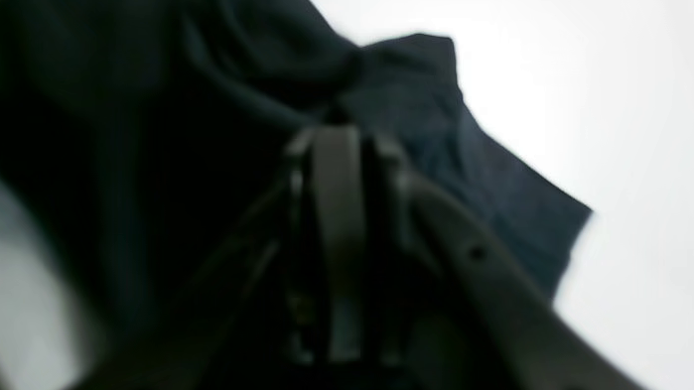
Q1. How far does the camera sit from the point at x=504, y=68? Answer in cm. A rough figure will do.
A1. 28 cm

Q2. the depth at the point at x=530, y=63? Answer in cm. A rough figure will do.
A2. 28 cm

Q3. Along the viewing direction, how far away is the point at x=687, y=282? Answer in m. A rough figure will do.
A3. 0.25 m

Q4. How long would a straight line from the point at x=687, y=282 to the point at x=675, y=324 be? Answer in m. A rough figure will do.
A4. 0.02 m

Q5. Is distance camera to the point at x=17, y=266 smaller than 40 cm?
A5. yes

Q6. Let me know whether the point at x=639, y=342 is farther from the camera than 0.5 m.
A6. no

